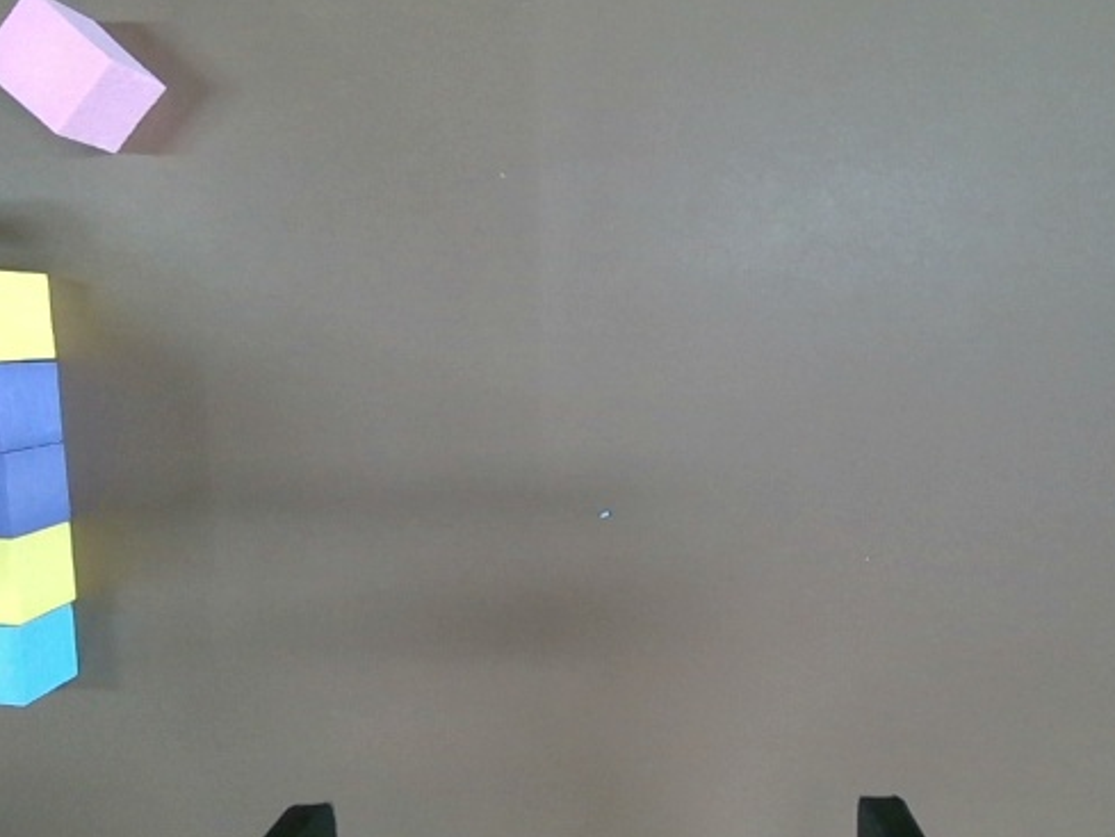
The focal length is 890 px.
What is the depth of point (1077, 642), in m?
0.658
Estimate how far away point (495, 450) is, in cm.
64.2
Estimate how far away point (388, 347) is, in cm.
63.0
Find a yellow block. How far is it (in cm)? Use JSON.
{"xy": [17, 580], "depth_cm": 60.8}
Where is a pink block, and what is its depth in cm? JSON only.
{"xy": [51, 55], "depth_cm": 54.1}
